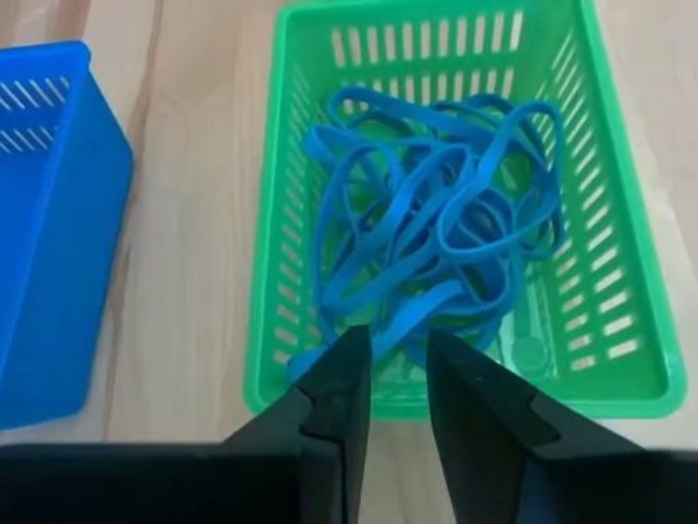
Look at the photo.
- Tell me the sideways offset of the blue basket near (12,157) relative to the end effector. Give it in centimeters.
- left: 18.5 cm
- Tell me the sideways offset of the green basket near (435,50) relative to the end effector. Give it in centimeters.
- right: 2.1 cm
- How far must you still advance to be level with the green basket near (435,50) in centimeters?
- 11.3 cm
